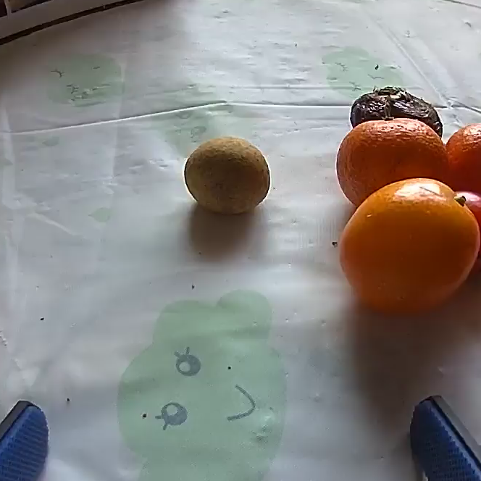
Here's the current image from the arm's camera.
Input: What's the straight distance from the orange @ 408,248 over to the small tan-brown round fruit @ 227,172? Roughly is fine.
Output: Close to 63 mm.
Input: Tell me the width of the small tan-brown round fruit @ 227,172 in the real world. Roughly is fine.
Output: 29 mm or so.
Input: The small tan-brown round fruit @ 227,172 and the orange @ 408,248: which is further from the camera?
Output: I'd go with the small tan-brown round fruit.
